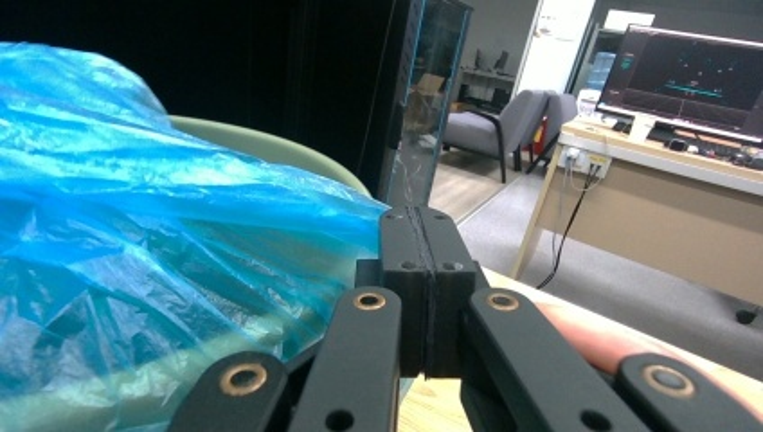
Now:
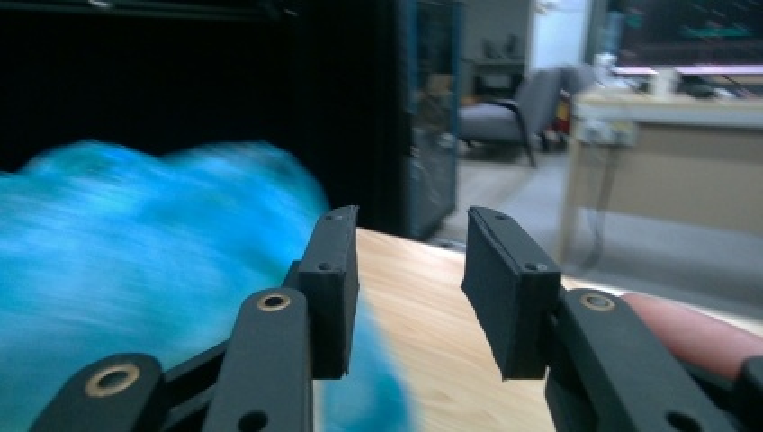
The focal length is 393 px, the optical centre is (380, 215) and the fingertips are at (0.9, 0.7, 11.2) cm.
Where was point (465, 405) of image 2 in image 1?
[445, 401]
